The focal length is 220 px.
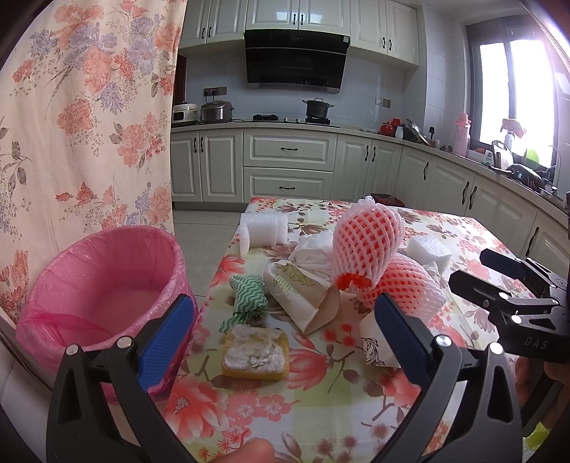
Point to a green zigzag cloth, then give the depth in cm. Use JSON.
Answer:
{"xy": [248, 294], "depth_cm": 24.4}

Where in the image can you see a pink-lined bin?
(96, 285)

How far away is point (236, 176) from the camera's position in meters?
1.756

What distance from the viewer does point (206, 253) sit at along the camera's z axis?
1377mm

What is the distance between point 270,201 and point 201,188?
1.457 m

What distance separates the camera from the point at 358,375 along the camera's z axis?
7.36 inches

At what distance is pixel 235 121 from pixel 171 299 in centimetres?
180.2

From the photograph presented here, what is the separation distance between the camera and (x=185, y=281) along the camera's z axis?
21.9cm

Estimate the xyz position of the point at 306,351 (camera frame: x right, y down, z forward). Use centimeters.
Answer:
(2.5, 12.8, 21.6)

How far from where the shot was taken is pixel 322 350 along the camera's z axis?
0.711 feet

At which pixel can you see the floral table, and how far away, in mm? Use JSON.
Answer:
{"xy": [356, 410], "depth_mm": 152}

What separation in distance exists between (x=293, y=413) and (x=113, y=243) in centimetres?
34.4

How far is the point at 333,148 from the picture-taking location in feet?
5.299

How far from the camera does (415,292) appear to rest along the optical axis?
0.683ft

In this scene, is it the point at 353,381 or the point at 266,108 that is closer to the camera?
the point at 353,381

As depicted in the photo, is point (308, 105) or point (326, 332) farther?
point (308, 105)

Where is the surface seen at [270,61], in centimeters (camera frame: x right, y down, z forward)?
(-12.1, -156.4, 153.6)

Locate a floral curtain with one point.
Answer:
(89, 118)

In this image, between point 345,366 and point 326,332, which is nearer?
point 345,366

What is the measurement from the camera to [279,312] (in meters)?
0.264

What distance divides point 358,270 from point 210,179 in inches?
70.65

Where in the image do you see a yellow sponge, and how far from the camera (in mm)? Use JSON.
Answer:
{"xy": [255, 347], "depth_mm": 191}
